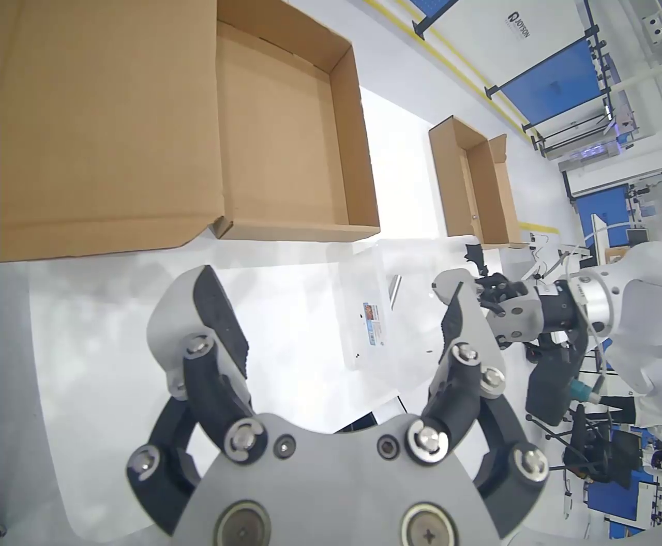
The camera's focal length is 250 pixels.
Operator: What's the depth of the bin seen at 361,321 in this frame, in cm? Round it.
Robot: 36 centimetres.
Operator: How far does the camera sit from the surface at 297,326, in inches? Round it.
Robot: 13 inches.
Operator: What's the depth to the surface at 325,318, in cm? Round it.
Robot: 36 centimetres.
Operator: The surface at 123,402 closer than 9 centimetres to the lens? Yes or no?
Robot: No.
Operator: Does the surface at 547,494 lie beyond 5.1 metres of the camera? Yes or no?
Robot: No.
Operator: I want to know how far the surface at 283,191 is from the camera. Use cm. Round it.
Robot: 35 centimetres.
